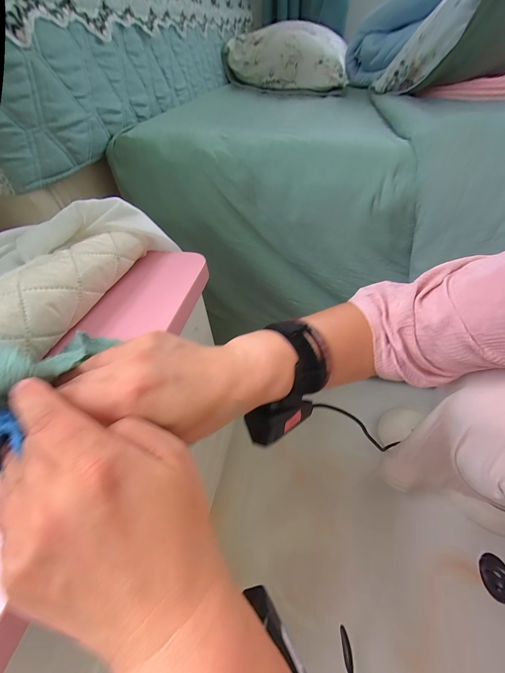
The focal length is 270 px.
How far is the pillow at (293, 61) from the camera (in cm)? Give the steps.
Opposite edges: (225, 52), (345, 58)
Actual size ≈ 40.8 cm
Size in the image = √((345 − 225)² + (58 − 52)²) = 120 px
Distance from the camera = focal length × actual size ÷ size in the image = 270 × 40.8 ÷ 120 = 91.8 cm
